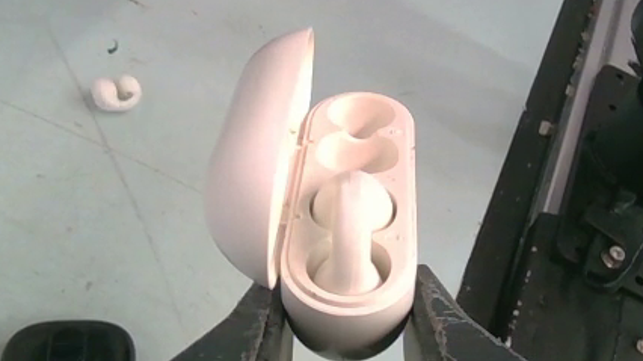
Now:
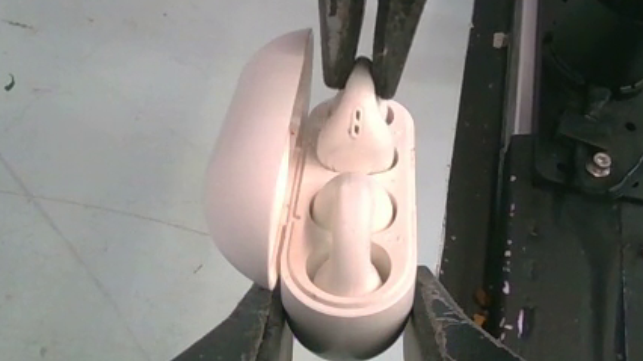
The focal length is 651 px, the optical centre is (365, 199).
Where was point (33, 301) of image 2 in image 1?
[90, 239]
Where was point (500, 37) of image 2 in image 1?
[546, 125]
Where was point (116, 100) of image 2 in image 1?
[202, 87]
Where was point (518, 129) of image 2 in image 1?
[547, 208]
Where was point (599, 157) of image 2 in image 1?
[615, 250]
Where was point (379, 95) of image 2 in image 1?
moved
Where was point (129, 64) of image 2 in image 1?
[219, 59]
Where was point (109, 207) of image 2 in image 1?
[175, 177]
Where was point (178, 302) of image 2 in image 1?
[217, 275]
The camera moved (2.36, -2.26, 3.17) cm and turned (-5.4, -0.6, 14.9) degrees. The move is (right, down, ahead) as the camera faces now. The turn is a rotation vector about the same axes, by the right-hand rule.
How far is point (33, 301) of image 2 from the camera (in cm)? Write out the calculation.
In image 1: (90, 239)
Lens distortion: small
With the camera's turn undone = (90, 239) rotated by (5.4, 0.6, -14.9) degrees = (111, 246)
Disparity in x = 111 - 33 = 78 px
Pixels from centre = 111 - 365 = -254 px
Depth = (focal length · move right - pixels from centre · move ahead) / disparity = (651 · 2.36 - (-254) · 3.17) / 78 = (1536.36 - (-805.18)) / 78 = 2341.54 / 78 = 30.0 cm
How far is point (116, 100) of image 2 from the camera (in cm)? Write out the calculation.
In image 1: (202, 87)
Lens distortion: small
With the camera's turn undone = (202, 87) rotated by (5.4, 0.6, -14.9) degrees = (175, 70)
Disparity in x = 175 - 116 = 59 px
Pixels from centre = 175 - 365 = -190 px
Depth = (focal length · move right - pixels from centre · move ahead) / disparity = (651 · 2.36 - (-190) · 3.17) / 59 = (1536.36 - (-602.3)) / 59 = 2138.66 / 59 = 36.2 cm
